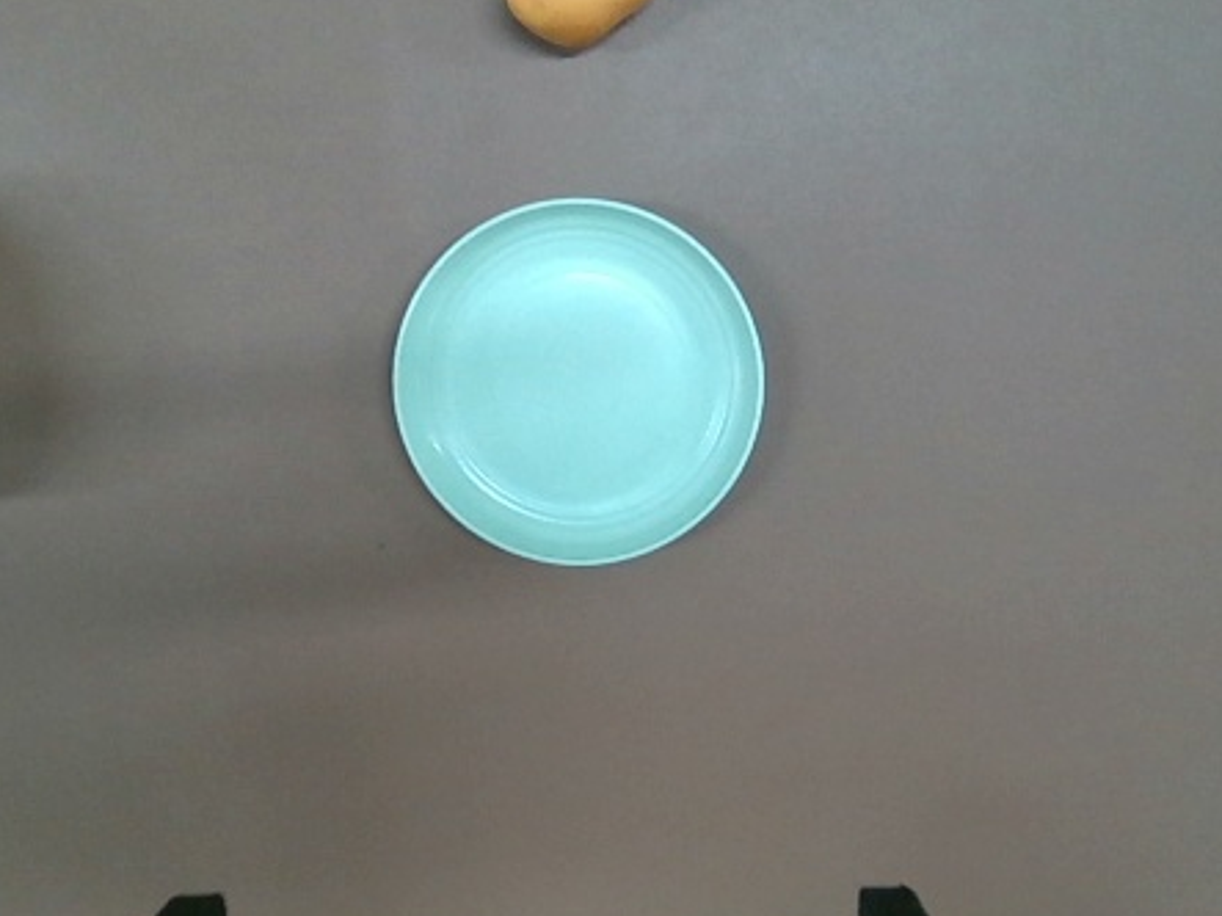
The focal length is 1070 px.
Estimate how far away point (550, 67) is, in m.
0.544
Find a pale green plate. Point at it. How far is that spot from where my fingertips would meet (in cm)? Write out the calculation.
Where the fingertips would meet: pixel (555, 877), depth ≈ 15.5 cm
Pale green plate: pixel (577, 382), depth ≈ 58.1 cm
Ahead = object depth − fingertip depth = 58.1 − 15.5 = 42.6 cm
Right of the fingertips ≈ -1.4 cm
Down from the fingertips ≈ -12.4 cm
Distance = √(ahead² + right² + down²) = √(42.6² + (-1.4)² + (-12.4)²) = 44.4 cm
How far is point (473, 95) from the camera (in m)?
0.547
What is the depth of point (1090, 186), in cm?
56.4
